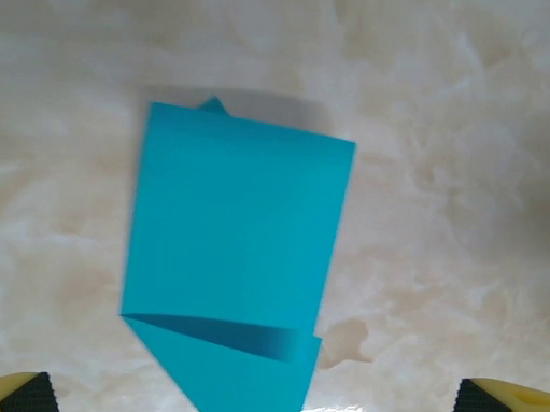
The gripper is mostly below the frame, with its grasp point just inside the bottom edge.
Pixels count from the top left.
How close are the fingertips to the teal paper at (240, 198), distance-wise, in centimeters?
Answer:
12.5cm away.
